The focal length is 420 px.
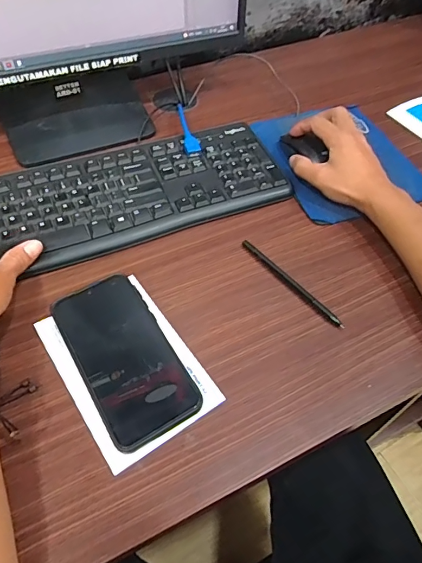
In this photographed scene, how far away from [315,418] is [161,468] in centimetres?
13.6

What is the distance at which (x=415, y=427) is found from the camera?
1137 millimetres

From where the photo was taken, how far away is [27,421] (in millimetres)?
354

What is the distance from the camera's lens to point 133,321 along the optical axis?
39.4 centimetres

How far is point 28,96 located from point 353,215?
0.474m

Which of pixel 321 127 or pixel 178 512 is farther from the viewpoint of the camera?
pixel 321 127

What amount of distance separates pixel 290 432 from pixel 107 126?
18.04 inches

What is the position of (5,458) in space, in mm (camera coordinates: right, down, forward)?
(-162, 139, 333)

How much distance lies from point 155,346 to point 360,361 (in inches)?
7.56

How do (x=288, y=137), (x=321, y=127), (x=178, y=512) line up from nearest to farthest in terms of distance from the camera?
1. (x=178, y=512)
2. (x=321, y=127)
3. (x=288, y=137)

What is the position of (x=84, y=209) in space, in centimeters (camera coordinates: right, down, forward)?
(-14.2, -8.1, 47.5)

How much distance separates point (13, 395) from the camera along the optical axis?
0.365m

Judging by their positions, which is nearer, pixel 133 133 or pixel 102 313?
pixel 102 313

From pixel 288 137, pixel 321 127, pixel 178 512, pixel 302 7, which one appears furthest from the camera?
pixel 302 7

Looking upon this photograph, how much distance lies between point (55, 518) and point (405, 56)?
2.819 feet

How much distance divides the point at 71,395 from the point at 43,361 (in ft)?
0.146

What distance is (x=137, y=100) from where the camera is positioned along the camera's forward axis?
24.56 inches

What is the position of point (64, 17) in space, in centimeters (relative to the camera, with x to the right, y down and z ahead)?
(-17.0, -30.7, 49.3)

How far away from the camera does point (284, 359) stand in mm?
391

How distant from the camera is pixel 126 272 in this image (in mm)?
444

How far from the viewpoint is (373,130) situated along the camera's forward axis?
60.9 centimetres

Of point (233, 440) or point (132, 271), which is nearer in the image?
point (233, 440)

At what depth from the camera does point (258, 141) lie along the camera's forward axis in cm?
56.1
